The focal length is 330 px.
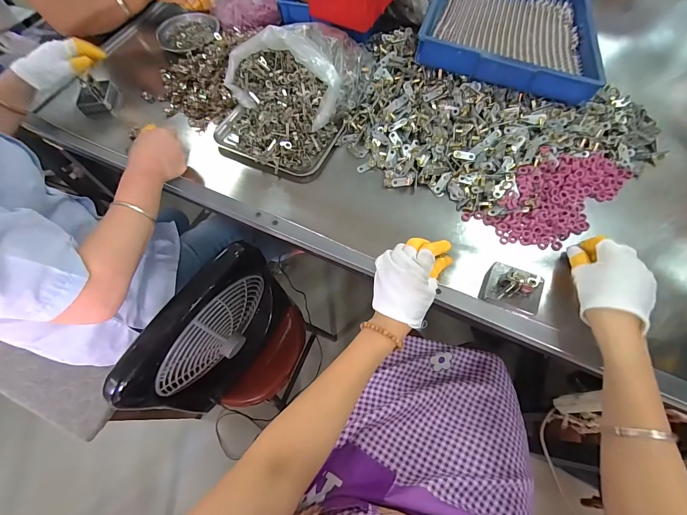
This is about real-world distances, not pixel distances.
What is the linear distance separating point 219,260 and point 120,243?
0.444 feet

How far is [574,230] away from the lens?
457 millimetres

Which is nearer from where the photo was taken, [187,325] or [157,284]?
[187,325]

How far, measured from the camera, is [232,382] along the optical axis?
70.3 cm

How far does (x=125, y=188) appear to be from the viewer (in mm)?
441

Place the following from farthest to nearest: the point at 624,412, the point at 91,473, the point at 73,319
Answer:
the point at 91,473, the point at 73,319, the point at 624,412

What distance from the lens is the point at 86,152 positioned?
614mm

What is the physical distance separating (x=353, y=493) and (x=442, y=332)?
83.7 centimetres

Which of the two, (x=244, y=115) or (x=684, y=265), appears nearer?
(x=684, y=265)

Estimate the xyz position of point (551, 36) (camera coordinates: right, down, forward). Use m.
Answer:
(0.380, -0.403, 0.602)

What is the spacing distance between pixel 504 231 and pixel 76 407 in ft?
2.755

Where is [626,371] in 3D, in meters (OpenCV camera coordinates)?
(0.286, 0.115, 0.333)

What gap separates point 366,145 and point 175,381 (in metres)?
0.502

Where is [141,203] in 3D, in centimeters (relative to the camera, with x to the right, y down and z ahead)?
(-27.6, -7.4, 45.0)

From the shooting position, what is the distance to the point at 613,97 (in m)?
0.559

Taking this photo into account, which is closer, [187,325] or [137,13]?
[187,325]

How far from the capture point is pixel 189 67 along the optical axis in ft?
2.112

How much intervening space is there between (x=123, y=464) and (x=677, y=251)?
1.479 m

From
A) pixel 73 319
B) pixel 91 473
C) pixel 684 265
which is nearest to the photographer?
pixel 73 319

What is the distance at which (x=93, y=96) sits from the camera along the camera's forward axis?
2.035 ft

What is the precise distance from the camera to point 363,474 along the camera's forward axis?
43.5cm

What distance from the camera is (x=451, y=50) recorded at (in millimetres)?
512

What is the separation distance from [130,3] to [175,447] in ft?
4.031
